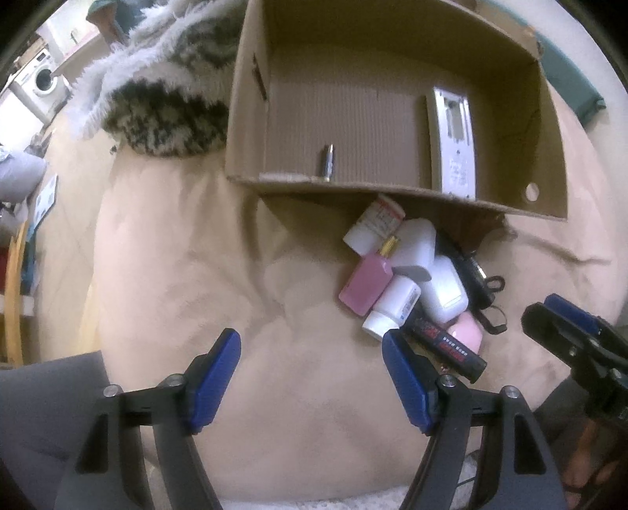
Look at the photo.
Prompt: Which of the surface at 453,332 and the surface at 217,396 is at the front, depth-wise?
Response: Should be the surface at 217,396.

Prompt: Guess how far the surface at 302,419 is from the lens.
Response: It's 15.8cm away.

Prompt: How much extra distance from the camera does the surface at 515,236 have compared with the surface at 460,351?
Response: 5.6cm.

